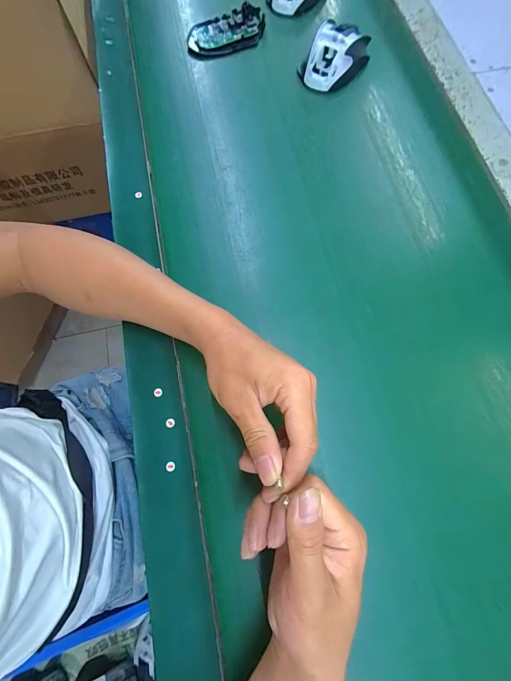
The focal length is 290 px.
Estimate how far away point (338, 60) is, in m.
0.37
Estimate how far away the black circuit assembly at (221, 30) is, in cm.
42.0
